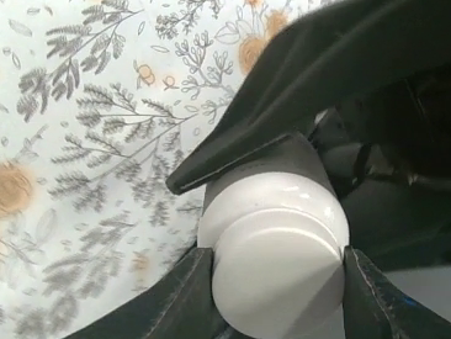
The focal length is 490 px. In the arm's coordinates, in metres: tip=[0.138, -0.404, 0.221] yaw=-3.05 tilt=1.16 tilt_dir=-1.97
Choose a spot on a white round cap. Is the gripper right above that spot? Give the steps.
White round cap: at (277, 280)
Spot straight below the gripper: (37, 245)
Gap right in the picture ≈ -0.010 m, after correcting for the viewing angle (in raw pixels, the point is right of the landing spot)
Gap up in the picture ≈ -0.005 m
Picture right, in the arm's axes = (cos(yaw), sin(yaw)) = (cos(-3.05), sin(-3.05)) = (-0.996, -0.091)
Picture up, in the arm's axes = (-sin(yaw), cos(yaw)) = (0.091, -0.996)
Move = gap right × picture right + gap up × picture up = -0.010 × (-0.996, -0.091) + (-0.005) × (0.091, -0.996) = (0.010, 0.006) m
New position = tip + move = (0.138, -0.404) + (0.010, 0.006) = (0.148, -0.398) m
Length of the move = √(0.010² + 0.006²) = 0.012 m
Lined up (within 0.02 m)? 0.012 < 0.02, so yes
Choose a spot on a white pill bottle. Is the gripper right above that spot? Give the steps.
White pill bottle: at (272, 222)
Spot straight below the gripper: (37, 245)
Gap right in the picture ≈ -0.014 m, after correcting for the viewing angle (in raw pixels, the point is right of the landing spot)
Gap up in the picture ≈ 0.010 m
Picture right, in the arm's axes = (cos(yaw), sin(yaw)) = (cos(-3.05), sin(-3.05)) = (-0.996, -0.091)
Picture up, in the arm's axes = (-sin(yaw), cos(yaw)) = (0.091, -0.996)
Move = gap right × picture right + gap up × picture up = -0.014 × (-0.996, -0.091) + 0.010 × (0.091, -0.996) = (0.015, -0.009) m
New position = tip + move = (0.138, -0.404) + (0.015, -0.009) = (0.153, -0.413) m
Length of the move = √(0.015² + (-0.009)²) = 0.017 m
Lined up (within 0.02 m)? 0.017 < 0.02, so yes
